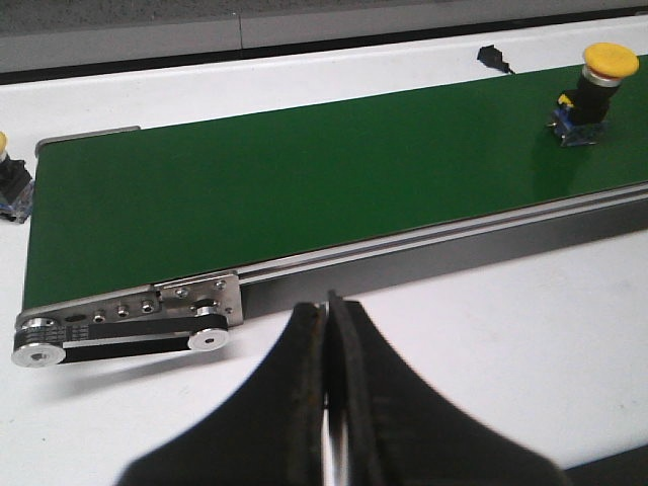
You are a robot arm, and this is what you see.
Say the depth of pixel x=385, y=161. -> Pixel x=385, y=161 sits about 39.7 cm away.
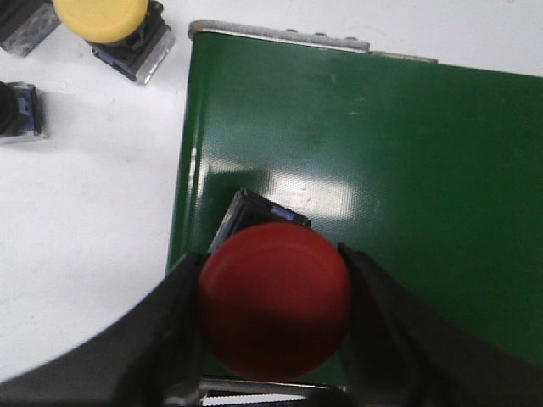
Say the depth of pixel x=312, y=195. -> Pixel x=312, y=195 sits about 19.1 cm away.
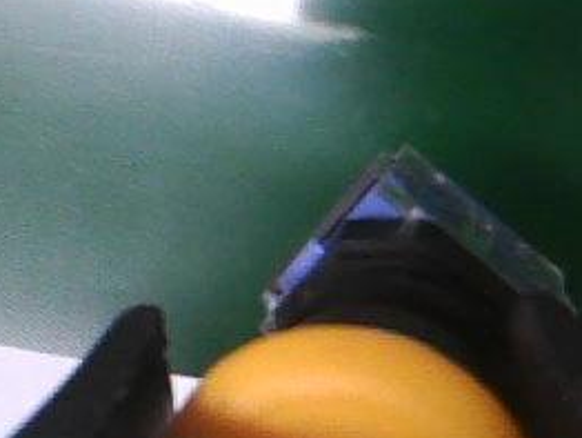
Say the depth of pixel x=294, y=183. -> Pixel x=294, y=183 sits about 22.3 cm away.
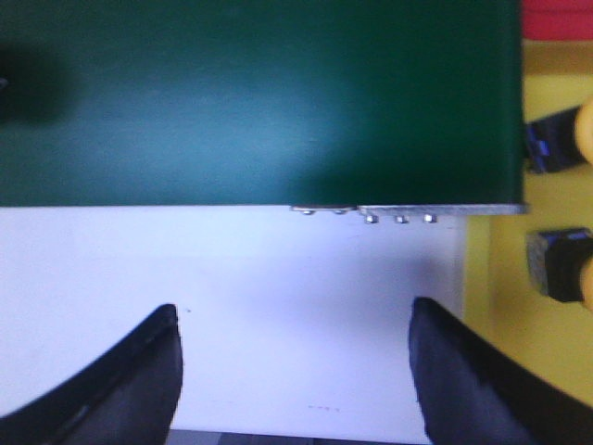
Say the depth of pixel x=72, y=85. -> Pixel x=72, y=85 sits about 21.8 cm away.
